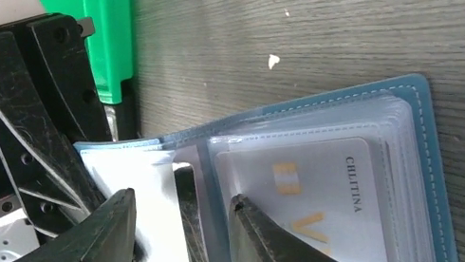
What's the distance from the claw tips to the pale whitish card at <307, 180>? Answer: 4.5 cm
